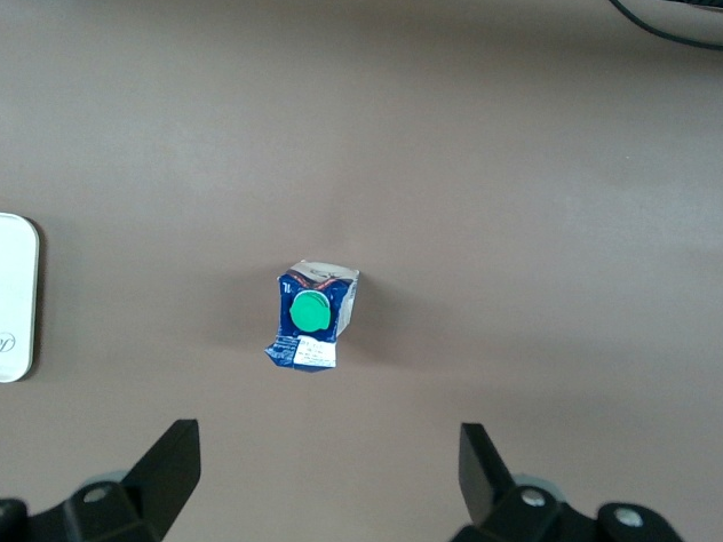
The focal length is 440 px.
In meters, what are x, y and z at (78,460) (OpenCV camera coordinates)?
(-0.384, 0.257, 0.595)

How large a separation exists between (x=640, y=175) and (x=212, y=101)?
53.3 centimetres

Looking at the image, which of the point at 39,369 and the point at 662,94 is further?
the point at 39,369

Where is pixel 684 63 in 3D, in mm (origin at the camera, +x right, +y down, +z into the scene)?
(386, -248, 523)

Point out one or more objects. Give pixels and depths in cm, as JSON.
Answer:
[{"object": "milk", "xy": [311, 317], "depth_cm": 36.2}]

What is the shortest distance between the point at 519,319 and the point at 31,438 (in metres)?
0.668

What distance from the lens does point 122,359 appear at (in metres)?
0.579

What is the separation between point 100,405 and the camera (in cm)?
58.6

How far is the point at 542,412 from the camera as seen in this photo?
569 mm

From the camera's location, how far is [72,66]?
545mm

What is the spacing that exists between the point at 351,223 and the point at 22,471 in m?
0.561

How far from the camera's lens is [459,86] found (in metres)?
0.533

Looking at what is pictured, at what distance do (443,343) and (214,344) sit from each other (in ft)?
0.968

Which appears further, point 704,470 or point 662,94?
point 704,470

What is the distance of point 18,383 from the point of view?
0.587 m

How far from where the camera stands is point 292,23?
0.532 metres

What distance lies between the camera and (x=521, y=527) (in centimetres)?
9.4
